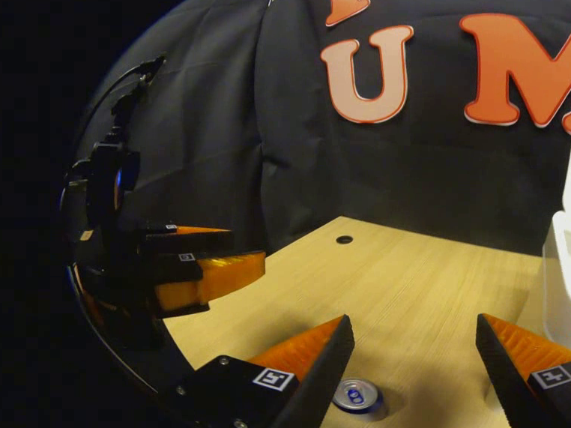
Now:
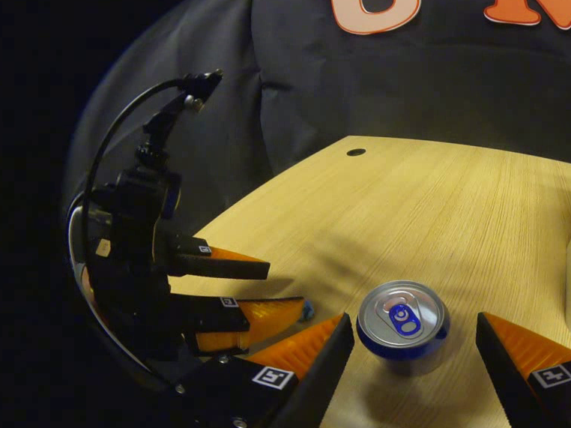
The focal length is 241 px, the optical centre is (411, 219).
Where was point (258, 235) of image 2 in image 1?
[257, 312]
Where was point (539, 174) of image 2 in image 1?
[502, 272]
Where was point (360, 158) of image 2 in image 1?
[348, 247]
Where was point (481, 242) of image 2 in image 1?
[432, 342]
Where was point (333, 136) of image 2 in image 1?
[325, 218]
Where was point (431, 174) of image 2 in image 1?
[405, 272]
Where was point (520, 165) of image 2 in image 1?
[487, 262]
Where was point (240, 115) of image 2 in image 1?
[242, 188]
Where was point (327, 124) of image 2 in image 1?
[321, 206]
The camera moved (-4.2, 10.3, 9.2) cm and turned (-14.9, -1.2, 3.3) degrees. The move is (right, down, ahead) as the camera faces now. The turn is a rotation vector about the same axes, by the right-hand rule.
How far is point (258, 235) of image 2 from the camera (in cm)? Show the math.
Same point in image 1: (257, 312)
Lens distortion: too large to triangulate
Depth ≈ 36.7 cm
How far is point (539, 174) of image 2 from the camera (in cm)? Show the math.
Same point in image 1: (502, 272)
Lens distortion: too large to triangulate
Depth ≈ 47.8 cm
